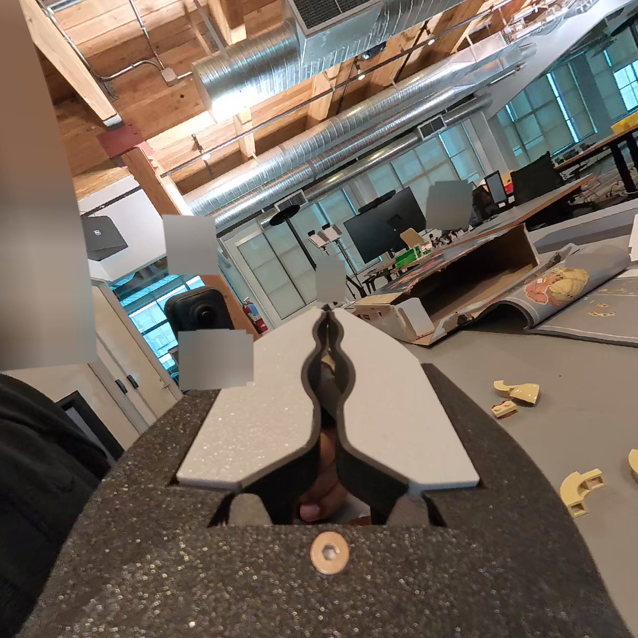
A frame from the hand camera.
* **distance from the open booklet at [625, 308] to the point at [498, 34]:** 7.03 metres
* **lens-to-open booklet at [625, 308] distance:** 0.27 metres
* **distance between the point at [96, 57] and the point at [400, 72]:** 4.26 metres
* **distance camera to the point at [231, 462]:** 0.07 metres
